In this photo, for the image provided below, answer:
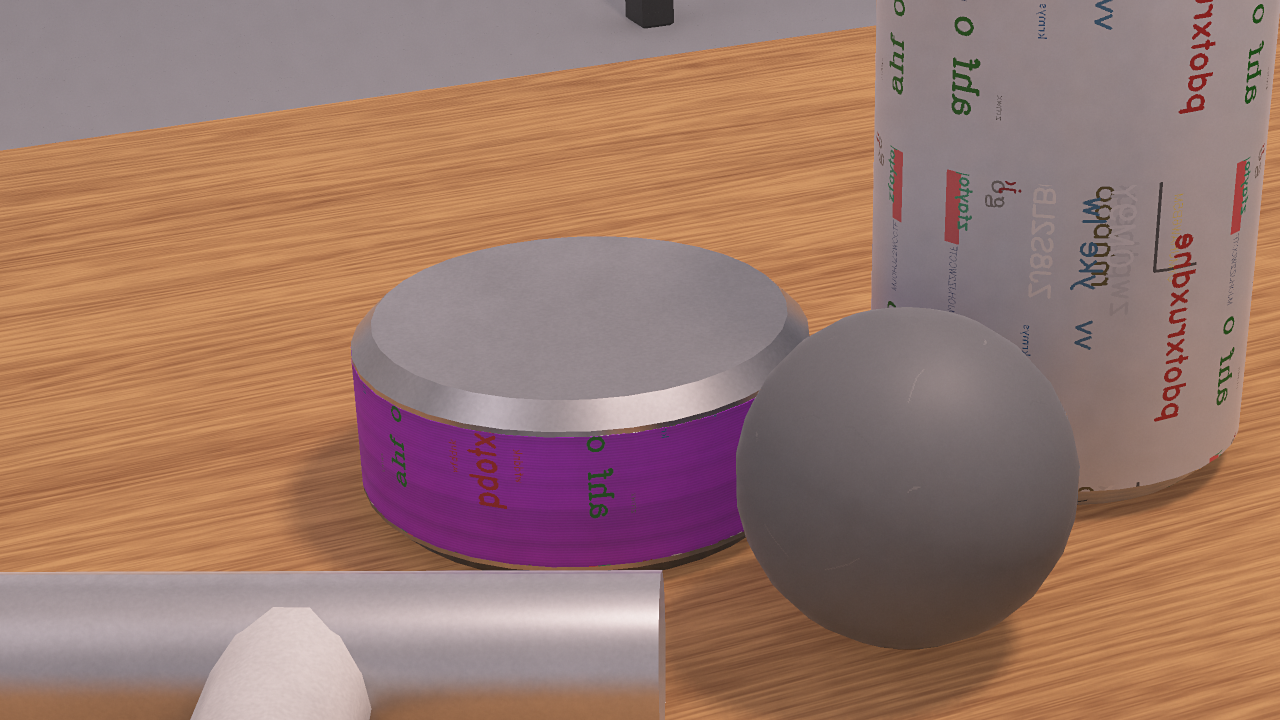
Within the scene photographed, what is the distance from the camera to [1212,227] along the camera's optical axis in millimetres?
366

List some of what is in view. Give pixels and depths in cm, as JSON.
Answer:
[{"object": "can", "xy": [567, 401], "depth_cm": 35.4}]

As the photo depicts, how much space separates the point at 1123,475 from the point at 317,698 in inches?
6.28

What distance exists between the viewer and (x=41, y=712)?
0.31 m

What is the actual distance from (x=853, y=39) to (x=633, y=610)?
1.307 ft

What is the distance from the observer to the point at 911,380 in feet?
1.04

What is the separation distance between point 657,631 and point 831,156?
28.5 centimetres

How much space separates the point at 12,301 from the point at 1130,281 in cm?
26.6

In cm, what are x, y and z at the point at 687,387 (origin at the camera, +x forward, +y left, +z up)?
(35.8, -0.8, -0.5)

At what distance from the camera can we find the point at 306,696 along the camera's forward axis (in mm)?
295

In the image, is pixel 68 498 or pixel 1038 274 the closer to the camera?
pixel 1038 274

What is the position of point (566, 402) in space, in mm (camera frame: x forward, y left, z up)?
(354, 12, -7)

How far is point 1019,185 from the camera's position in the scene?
36.0cm

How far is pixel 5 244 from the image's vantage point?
0.53 meters

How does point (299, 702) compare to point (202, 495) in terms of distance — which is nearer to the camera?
point (299, 702)

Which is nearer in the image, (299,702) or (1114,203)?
(299,702)

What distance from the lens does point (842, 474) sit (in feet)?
1.04

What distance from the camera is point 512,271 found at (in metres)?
0.41
